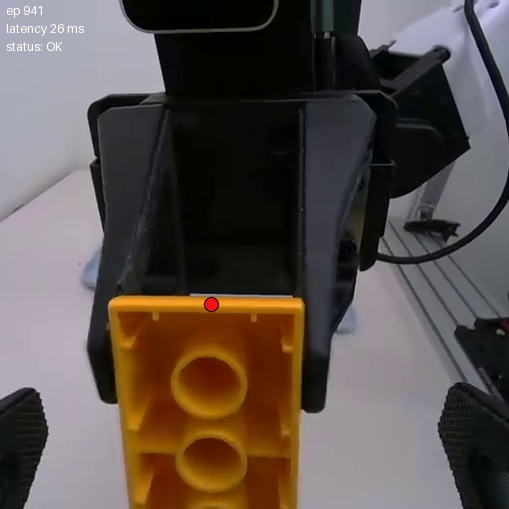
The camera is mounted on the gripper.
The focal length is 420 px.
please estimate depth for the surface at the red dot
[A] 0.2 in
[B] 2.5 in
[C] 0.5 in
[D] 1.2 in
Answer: [B] 2.5 in
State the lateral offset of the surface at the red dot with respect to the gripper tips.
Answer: Left by 0.2 in
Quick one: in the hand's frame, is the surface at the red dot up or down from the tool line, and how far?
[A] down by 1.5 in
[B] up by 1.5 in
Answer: [B] up by 1.5 in
